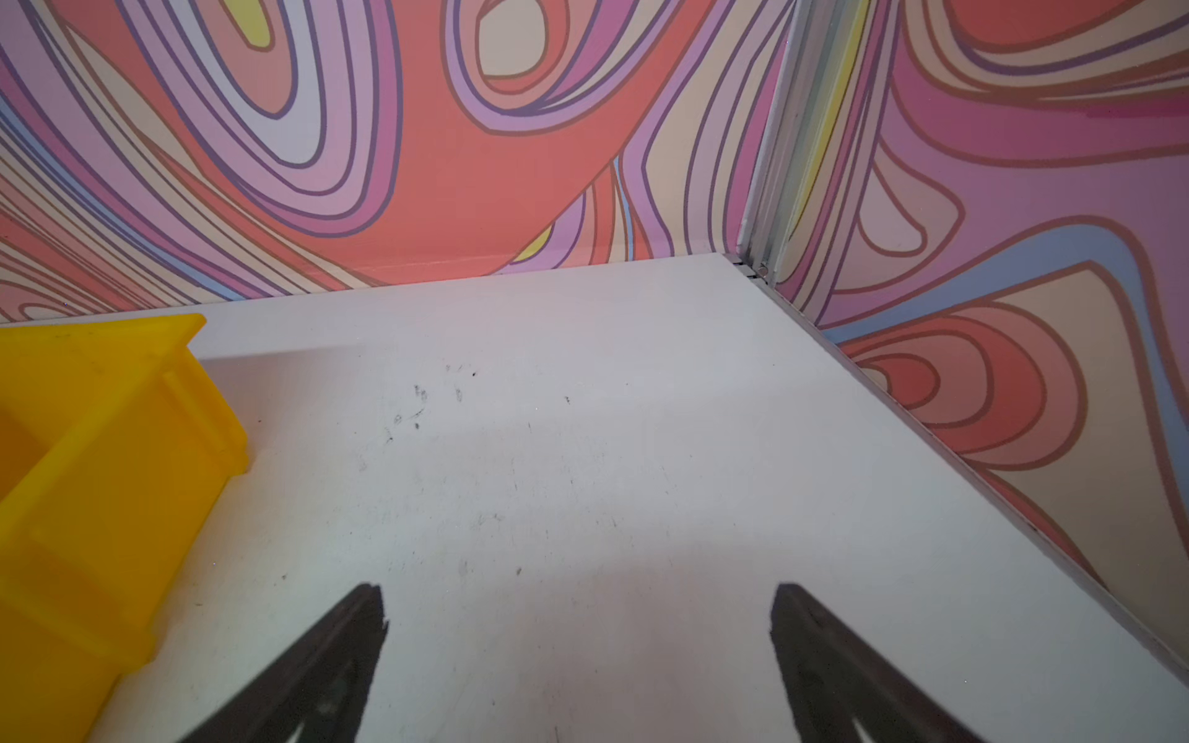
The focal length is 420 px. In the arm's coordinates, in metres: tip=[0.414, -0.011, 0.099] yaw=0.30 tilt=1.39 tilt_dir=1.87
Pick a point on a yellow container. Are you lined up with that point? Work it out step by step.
Yellow container: pixel (121, 431)
Going straight down, the gripper lands at: (571, 735)
Offset right in the picture ≈ -0.176 m
Offset up in the picture ≈ 0.074 m
Picture right, in the arm's axes = (cos(yaw), sin(yaw)) = (cos(0.30), sin(0.30)) = (0.955, 0.296)
Picture up, in the arm's axes = (-sin(yaw), cos(yaw)) = (-0.296, 0.955)
Move = offset right × picture right + offset up × picture up = -0.176 × (0.955, 0.296) + 0.074 × (-0.296, 0.955) = (-0.190, 0.019) m
New position = tip + move = (0.414, -0.011) + (-0.190, 0.019) = (0.224, 0.008) m
Distance to move = √((-0.190)² + 0.019²) = 0.191 m
Lined up (within 0.02 m)? 0.191 ≥ 0.02, so no
